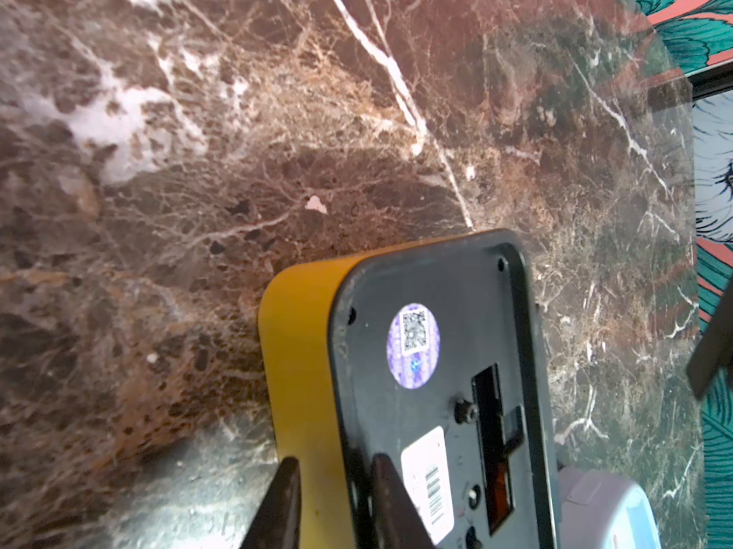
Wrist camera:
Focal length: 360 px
Toward the white barcode label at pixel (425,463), the round purple sticker must move in the image in this vertical direction: down.
Direction to move the gripper sideways, toward the white barcode label: right.
Direction to move the gripper sideways, toward the round purple sticker: right.
